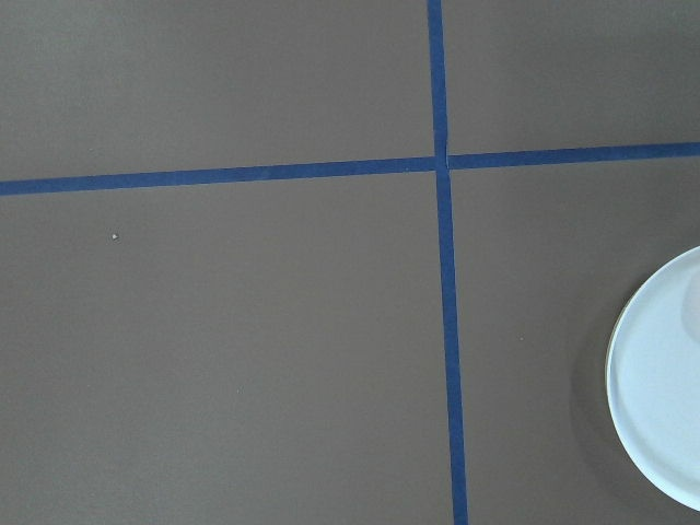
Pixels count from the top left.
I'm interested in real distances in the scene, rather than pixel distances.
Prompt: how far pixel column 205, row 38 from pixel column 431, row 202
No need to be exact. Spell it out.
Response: one hundred ninety-five millimetres

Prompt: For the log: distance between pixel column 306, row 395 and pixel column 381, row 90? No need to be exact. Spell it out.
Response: two hundred nineteen millimetres

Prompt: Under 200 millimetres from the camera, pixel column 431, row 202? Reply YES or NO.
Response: NO

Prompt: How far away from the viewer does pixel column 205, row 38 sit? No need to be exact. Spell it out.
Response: three hundred fifty-five millimetres

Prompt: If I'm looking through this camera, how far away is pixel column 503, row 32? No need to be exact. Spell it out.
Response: three hundred fifty millimetres

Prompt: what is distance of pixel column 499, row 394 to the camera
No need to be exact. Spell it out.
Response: three hundred fifty-five millimetres

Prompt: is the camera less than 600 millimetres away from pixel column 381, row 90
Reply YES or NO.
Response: YES

